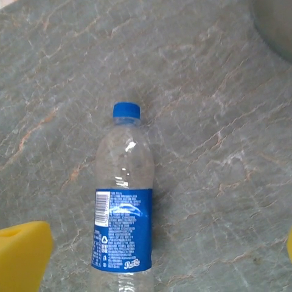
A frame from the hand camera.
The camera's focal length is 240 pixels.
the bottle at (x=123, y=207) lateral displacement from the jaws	4.3 cm left.
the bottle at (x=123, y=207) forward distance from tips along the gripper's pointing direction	10.7 cm.
